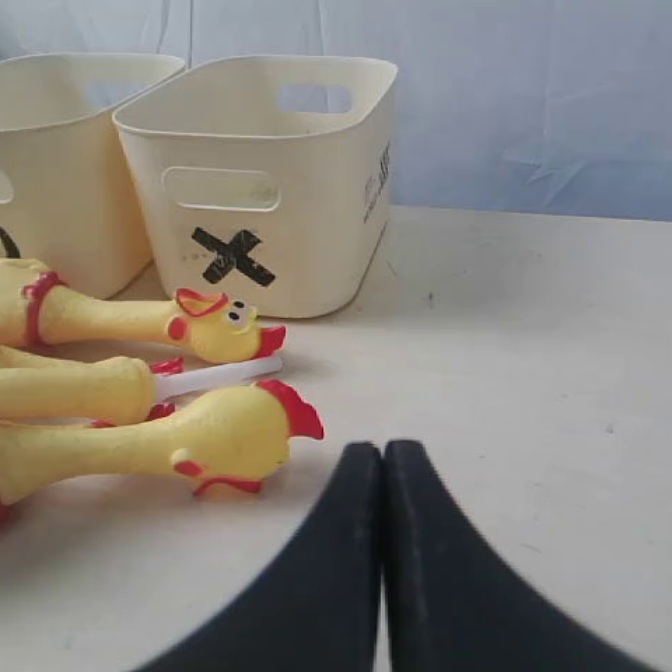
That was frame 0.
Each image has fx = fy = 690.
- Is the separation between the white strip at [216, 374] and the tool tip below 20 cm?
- No
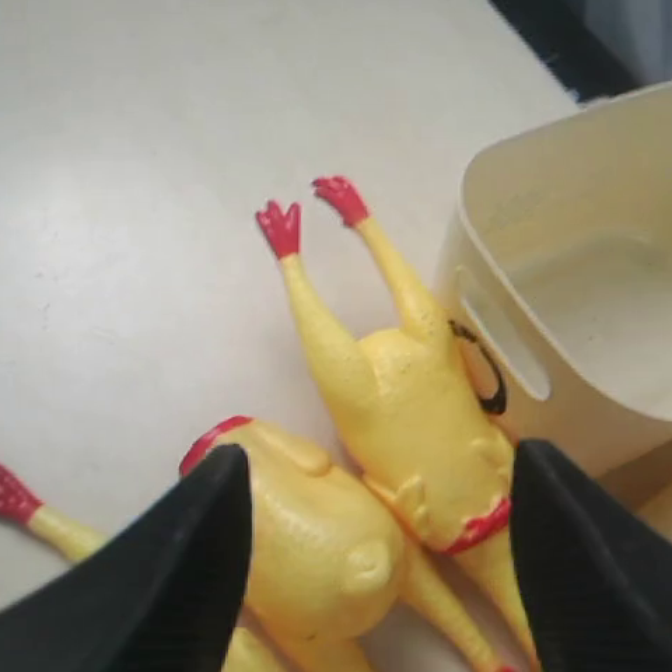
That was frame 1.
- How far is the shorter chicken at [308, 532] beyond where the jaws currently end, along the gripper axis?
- 15.8 cm
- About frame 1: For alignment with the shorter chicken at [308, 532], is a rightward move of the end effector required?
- No
